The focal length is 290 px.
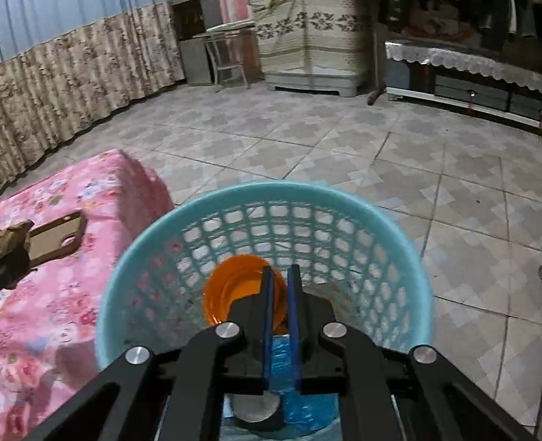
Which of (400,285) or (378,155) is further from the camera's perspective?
(378,155)

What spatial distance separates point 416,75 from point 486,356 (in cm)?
166.4

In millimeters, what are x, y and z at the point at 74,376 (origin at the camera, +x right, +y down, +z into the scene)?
(-158, 129, 172)

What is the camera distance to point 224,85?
8.184 ft

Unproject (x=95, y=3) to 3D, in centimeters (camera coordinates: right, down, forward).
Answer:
(-159.2, -187.0, 169.8)

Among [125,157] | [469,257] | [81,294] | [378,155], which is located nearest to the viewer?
[81,294]

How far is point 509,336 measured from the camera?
0.528 m

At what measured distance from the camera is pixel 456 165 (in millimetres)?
1089

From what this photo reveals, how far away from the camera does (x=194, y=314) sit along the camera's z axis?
0.304 metres

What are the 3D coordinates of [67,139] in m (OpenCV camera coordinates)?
(-1.830, -0.673, 2.078)

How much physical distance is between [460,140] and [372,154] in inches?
21.15

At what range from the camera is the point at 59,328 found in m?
0.206

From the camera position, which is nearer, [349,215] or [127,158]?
[349,215]

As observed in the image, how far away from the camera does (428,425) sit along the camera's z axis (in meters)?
0.044

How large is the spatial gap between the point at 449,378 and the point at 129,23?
10.094 ft

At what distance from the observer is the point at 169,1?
2230mm

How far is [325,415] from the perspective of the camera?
0.273 m

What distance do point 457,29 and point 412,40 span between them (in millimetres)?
400

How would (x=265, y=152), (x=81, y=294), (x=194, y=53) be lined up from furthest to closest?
(x=194, y=53)
(x=265, y=152)
(x=81, y=294)

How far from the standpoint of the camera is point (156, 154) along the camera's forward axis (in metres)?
1.561

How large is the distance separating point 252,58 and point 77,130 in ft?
5.711

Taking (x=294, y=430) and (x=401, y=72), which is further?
(x=401, y=72)

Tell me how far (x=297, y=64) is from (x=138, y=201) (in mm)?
1791
